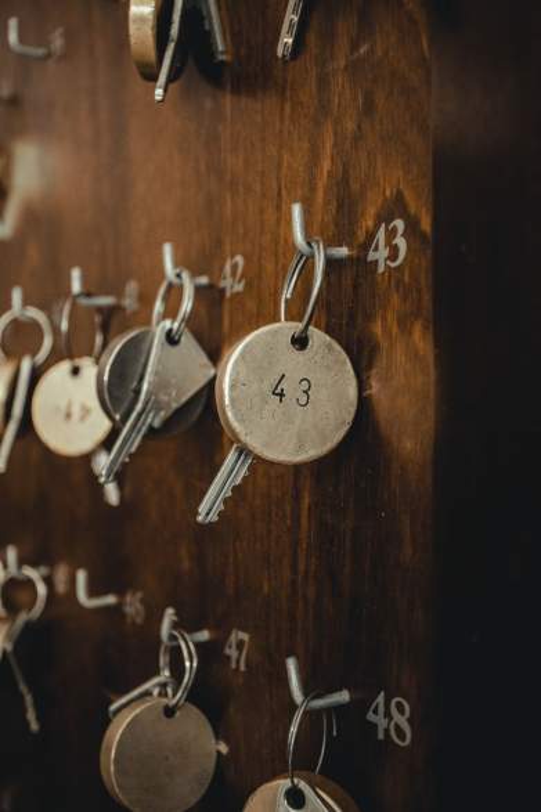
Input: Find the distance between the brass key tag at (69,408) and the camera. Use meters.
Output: 0.512 meters
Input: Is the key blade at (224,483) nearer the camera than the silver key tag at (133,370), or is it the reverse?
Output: the key blade
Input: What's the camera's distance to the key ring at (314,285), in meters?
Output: 0.382 meters
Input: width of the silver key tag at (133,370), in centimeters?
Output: 3.8 centimeters
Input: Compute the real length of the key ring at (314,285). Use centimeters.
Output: 3.1 centimeters
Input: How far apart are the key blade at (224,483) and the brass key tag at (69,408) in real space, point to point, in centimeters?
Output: 14.2 centimeters
